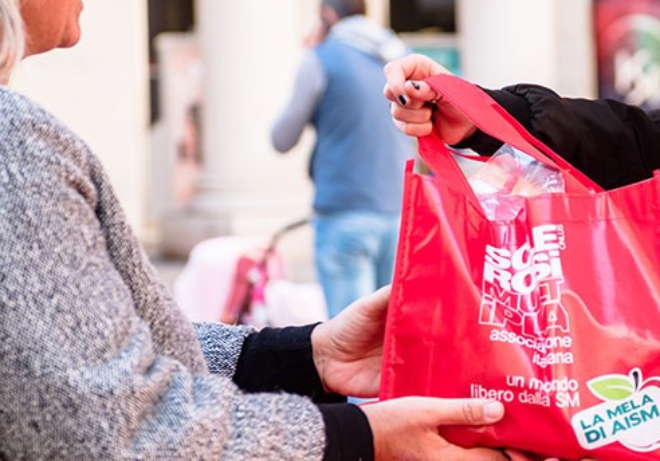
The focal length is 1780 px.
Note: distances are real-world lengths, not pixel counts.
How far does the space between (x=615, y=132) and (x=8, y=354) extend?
123 centimetres

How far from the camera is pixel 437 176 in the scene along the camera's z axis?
7.01ft

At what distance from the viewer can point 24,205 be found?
1.67 meters

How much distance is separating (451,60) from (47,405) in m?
19.8

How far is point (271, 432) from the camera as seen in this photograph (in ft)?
5.85

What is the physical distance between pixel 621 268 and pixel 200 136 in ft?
56.7

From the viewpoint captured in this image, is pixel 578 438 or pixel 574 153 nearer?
pixel 578 438

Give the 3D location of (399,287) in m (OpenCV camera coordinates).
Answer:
(0.08, 0.07, 2.07)

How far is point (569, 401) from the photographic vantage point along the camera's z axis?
194cm

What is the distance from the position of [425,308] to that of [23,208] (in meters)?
0.56

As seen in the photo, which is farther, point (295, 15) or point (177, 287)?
point (295, 15)

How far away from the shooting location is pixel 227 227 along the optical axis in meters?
16.5

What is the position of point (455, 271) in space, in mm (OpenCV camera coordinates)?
(144, 47, 2041)

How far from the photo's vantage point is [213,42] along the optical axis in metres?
16.2

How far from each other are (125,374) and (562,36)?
21.6 meters

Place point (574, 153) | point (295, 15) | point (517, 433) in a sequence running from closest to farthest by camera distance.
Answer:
1. point (517, 433)
2. point (574, 153)
3. point (295, 15)

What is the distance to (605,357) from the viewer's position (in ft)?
6.39

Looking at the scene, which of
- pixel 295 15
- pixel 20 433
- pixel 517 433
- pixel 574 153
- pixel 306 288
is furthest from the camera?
pixel 295 15

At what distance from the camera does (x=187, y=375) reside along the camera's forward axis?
1767mm

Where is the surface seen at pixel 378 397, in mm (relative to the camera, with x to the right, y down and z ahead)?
(60, 205, 2188)

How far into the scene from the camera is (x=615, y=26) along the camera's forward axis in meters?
23.1

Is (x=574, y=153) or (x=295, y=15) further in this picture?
(x=295, y=15)

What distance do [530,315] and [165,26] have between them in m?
18.4
